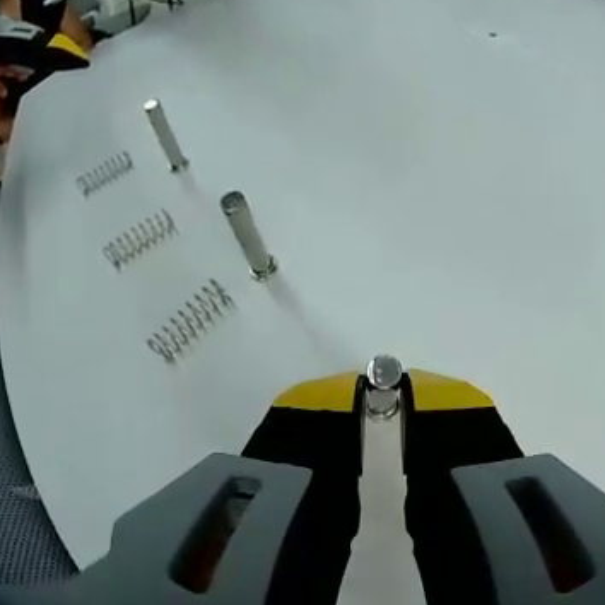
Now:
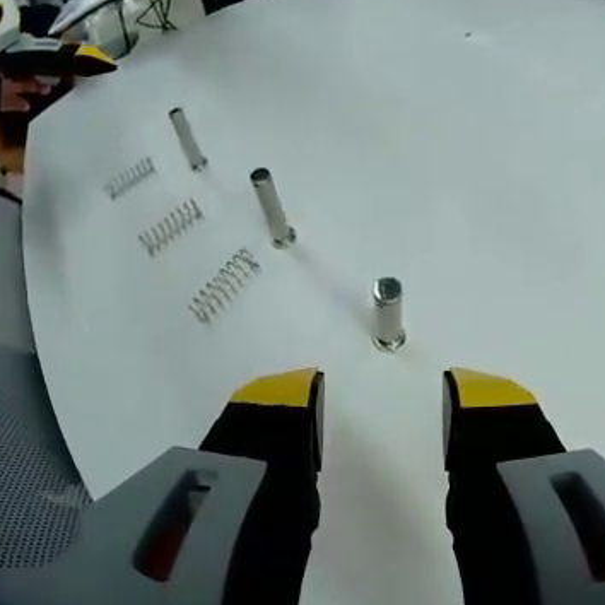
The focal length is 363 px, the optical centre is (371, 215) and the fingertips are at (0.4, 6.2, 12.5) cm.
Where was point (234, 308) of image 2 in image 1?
[199, 349]
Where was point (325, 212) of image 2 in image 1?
[309, 236]
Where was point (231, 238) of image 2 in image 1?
[204, 261]
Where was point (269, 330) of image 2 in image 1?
[238, 375]
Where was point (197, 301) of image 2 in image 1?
[158, 337]
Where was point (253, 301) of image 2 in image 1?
[222, 342]
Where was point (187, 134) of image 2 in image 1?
[166, 132]
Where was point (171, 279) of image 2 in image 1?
[136, 301]
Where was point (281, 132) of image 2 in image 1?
[272, 133]
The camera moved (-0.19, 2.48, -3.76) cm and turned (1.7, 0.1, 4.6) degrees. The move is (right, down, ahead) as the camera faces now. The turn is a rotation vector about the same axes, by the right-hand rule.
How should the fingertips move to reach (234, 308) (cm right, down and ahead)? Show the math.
Match in image 1: (199, 349)
Lens distortion: too large to triangulate
Depth by eye ≈ 19.9 cm
Right of the camera ≈ -8.1 cm
Down from the camera ≈ 5.5 cm
Offset = (right, down, depth) - fingertips = (-8.1, 5.5, 19.9) - (0.4, 6.2, 12.5) = (-8.5, -0.7, 7.4) cm
If I closed now, would that point be between the fingertips? no
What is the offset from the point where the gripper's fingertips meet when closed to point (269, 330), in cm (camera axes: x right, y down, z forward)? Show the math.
Match in image 1: (238, 375)
Lens distortion: too large to triangulate
Depth by eye ≈ 19.0 cm
Right of the camera ≈ -5.7 cm
Down from the camera ≈ 6.5 cm
Offset = (right, down, depth) - fingertips = (-5.7, 6.5, 19.0) - (0.4, 6.2, 12.5) = (-6.1, 0.3, 6.5) cm
If I closed now, would that point be between the fingertips? no
